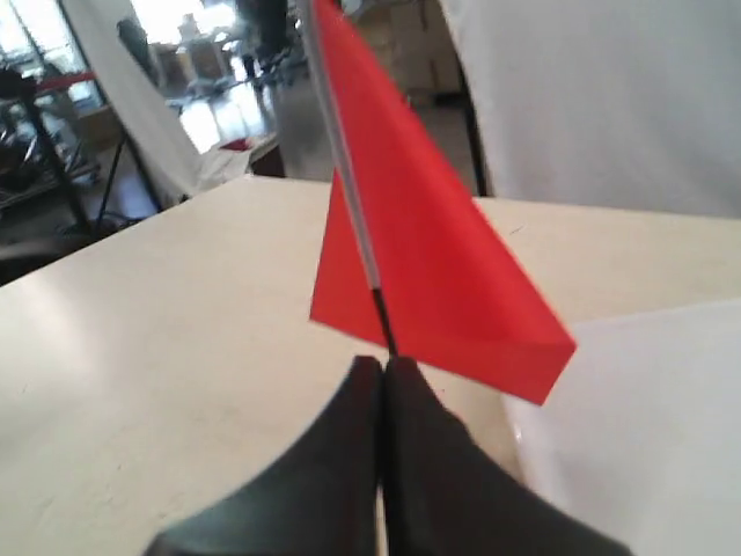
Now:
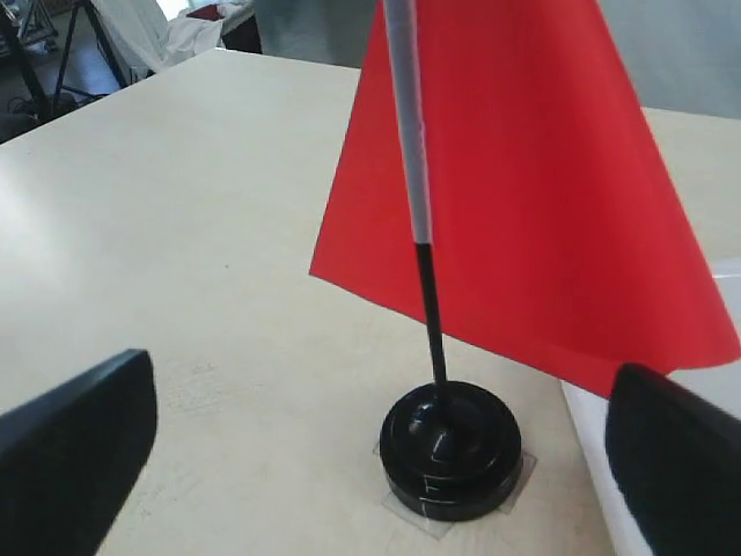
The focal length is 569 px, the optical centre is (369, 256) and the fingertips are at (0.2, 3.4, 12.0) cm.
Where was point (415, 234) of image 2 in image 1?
[370, 283]
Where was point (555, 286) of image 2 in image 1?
[453, 306]
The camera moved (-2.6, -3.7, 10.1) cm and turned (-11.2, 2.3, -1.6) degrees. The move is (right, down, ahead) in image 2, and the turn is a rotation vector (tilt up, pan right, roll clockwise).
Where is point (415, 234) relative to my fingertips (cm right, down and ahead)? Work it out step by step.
Match in image 1: (370, 283)
Lens distortion: small
Corrected for the turn = (370, 283) rotated by (11.2, -2.3, 1.6) degrees = (348, 171)
Shift in x = 348 - 415 = -67 px
Pixels from centre = 348 - 369 = -21 px
Depth = (focal length * move right - pixels from centre * move ahead) / shift = (569 * (-2.6) - (-21) * 10.1) / (-67) = (-1479.4 - (-212.1)) / (-67) = -1267.3 / (-67) = 18.9 cm
Right of the camera = (x - centre x) * depth / focal length = (415 - 369) * 18.9 / 569 = 1.5 cm
Down from the camera = (y - centre y) * depth / focal length = (234 - 256) * 18.9 / 569 = -0.7 cm
From the fingertips = (right, down, depth) - fingertips = (1.5, -0.7, 18.9) - (0.2, 3.4, 12.0) = (1.3, -4.1, 6.9) cm
Between the fingers? no
